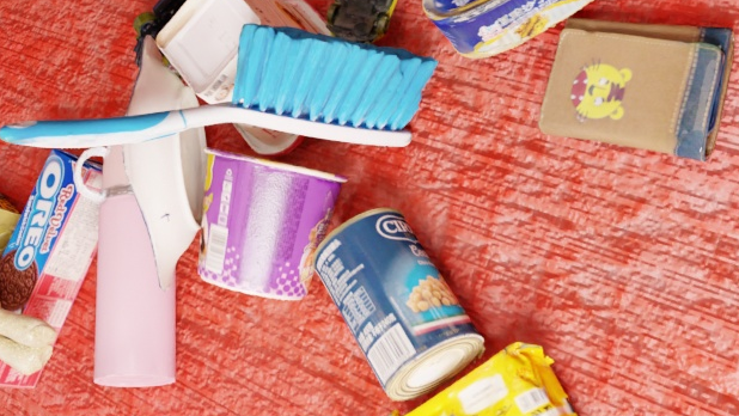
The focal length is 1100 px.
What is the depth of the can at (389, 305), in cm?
75.5
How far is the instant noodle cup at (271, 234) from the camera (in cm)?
82.8
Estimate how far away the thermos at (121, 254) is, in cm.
90.5
